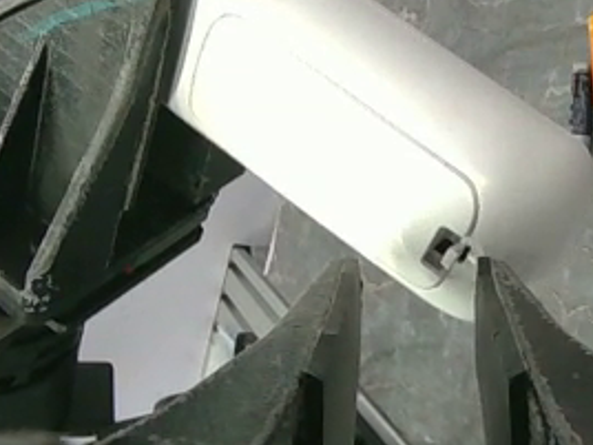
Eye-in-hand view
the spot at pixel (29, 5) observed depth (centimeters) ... 18
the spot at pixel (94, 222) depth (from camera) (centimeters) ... 19
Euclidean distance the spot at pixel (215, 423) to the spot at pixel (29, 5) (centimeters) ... 12
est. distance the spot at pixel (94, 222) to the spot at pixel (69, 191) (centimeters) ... 1
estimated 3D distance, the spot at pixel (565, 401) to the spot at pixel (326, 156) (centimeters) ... 8
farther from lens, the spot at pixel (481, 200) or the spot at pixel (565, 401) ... spot at pixel (481, 200)
